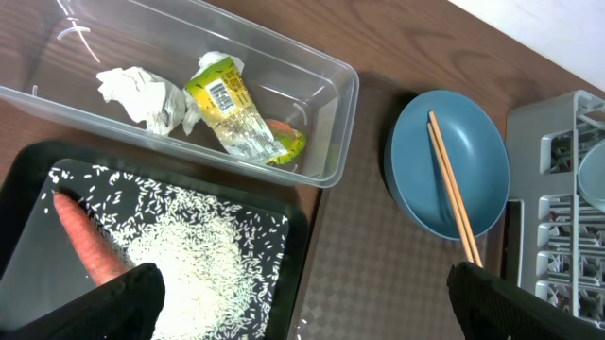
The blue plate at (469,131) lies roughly 45 cm from the fingertips.
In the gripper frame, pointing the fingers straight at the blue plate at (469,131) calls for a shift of 25 cm to the right and 8 cm down.
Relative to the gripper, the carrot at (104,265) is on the left.
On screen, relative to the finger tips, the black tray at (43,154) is higher.
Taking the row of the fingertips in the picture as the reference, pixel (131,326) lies below it.
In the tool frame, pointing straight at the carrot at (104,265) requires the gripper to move down.
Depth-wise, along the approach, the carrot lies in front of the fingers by 14 cm.
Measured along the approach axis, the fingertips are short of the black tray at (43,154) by 20 cm.
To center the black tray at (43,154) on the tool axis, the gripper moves 25 cm to the left and 4 cm down.
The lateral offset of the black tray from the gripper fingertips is 25 cm to the left.
